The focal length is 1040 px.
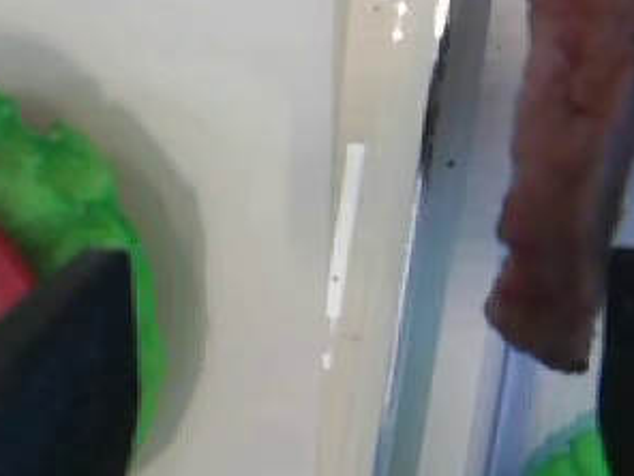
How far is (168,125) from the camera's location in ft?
0.754

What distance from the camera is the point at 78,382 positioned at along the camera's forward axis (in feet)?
0.342

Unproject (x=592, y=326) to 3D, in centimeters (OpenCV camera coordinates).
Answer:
(3.9, 1.2, 14.8)

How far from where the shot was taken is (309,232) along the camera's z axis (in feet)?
0.762

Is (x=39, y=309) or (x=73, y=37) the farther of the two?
(x=73, y=37)

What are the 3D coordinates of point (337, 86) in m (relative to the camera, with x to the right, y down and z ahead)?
(0.004, -0.032, 0.221)

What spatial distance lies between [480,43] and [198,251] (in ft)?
0.256

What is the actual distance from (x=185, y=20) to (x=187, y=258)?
0.053 meters

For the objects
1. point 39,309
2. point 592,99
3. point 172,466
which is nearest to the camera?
point 39,309

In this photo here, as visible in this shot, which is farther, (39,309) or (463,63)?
(463,63)

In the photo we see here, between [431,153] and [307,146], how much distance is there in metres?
0.027

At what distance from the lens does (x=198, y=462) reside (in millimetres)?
253

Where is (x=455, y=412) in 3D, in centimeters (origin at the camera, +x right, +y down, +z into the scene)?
(3.1, 3.9, 24.0)

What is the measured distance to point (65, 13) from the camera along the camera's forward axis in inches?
8.88

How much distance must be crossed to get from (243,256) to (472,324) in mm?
53

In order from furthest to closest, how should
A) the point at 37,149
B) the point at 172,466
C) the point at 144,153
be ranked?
the point at 172,466, the point at 144,153, the point at 37,149

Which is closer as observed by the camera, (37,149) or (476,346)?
(37,149)

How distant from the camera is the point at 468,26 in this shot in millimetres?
214

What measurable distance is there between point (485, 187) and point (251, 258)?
0.054 meters

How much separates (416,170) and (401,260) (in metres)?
0.021

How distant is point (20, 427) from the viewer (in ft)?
0.298

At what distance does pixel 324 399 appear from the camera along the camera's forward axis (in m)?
0.243

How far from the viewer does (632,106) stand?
0.131 m
